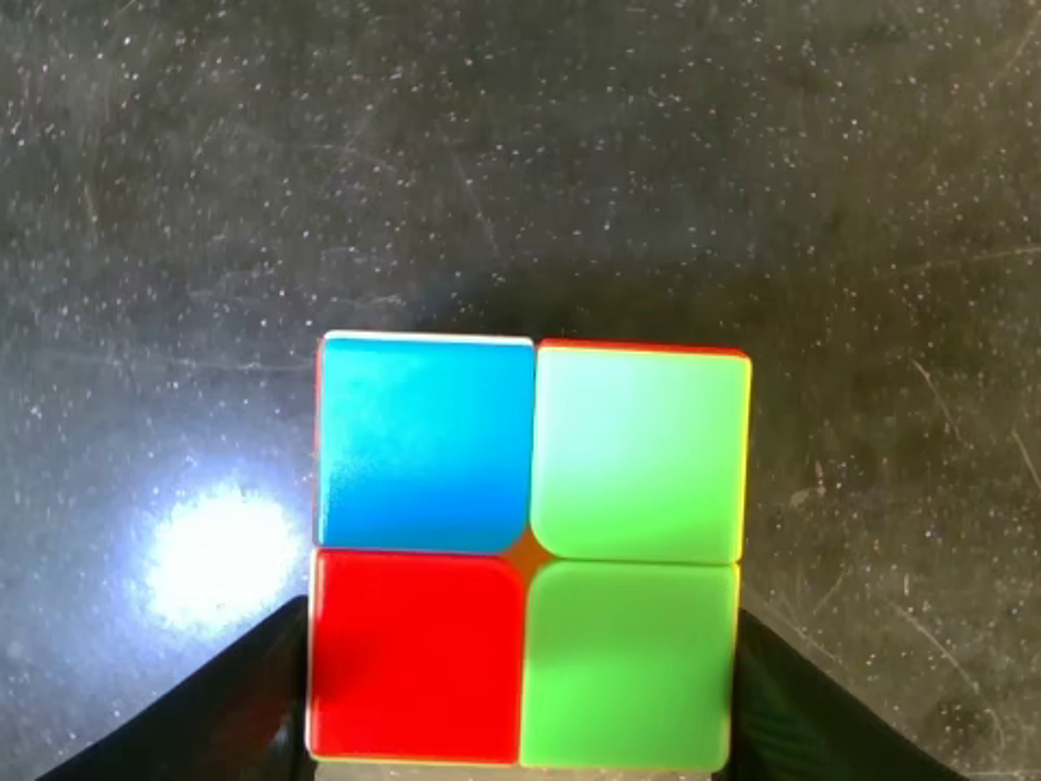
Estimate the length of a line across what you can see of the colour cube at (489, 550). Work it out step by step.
True size ≈ 4.9 cm
Opposite edges: (319, 545), (739, 559)
Apparent size = √((739 - 319)² + (559 - 545)²) = 420 px
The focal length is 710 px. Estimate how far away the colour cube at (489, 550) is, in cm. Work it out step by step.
Depth = focal length × true size / apparent size = 710 × 4.9 / 420 = 8.3 cm
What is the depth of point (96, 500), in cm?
13.1
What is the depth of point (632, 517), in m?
0.082
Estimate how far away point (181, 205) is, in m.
0.131
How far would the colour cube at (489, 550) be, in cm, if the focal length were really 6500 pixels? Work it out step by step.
Depth = focal length × true size / apparent size = 6500 × 4.9 / 420 = 75.8 cm
